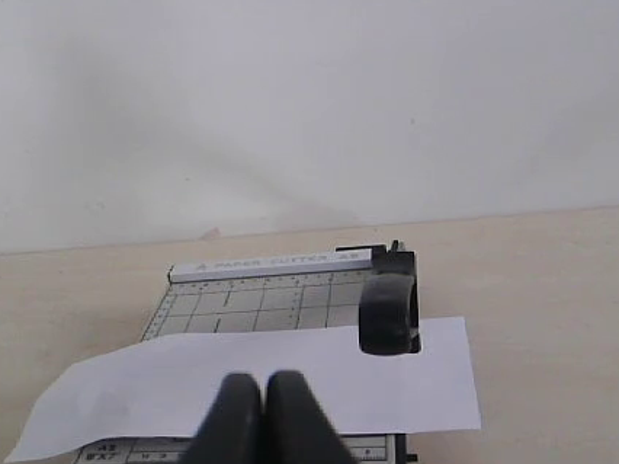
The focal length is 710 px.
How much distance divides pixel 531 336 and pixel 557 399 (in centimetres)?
6.6

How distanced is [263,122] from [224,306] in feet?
0.69

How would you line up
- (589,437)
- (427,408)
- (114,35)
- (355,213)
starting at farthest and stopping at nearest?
(355,213) > (114,35) > (589,437) > (427,408)

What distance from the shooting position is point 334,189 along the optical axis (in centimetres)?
68.7

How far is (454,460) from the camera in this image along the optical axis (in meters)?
0.41

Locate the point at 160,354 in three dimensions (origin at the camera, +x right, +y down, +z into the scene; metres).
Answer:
(-0.098, 0.080, 0.467)

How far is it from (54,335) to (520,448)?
1.260 feet

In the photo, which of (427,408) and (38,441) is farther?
(38,441)

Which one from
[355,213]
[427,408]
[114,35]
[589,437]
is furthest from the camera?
[355,213]

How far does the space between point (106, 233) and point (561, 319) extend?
1.493 feet

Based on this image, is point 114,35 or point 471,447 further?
point 114,35

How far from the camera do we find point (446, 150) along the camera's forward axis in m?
0.66

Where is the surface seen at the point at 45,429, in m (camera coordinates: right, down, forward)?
(-0.157, 0.118, 0.420)

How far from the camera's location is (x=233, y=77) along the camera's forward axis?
0.65 m

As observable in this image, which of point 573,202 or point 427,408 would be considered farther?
point 573,202

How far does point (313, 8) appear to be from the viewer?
2.011 feet

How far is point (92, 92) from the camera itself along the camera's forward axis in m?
0.67

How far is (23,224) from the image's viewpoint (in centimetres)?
75.2

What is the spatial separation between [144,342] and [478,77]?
0.36 metres

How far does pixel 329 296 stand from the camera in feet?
1.69

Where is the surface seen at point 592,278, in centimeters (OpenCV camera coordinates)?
(21.3, 3.5, 55.8)

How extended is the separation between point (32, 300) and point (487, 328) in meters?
0.41

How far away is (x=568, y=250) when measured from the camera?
60.0 centimetres
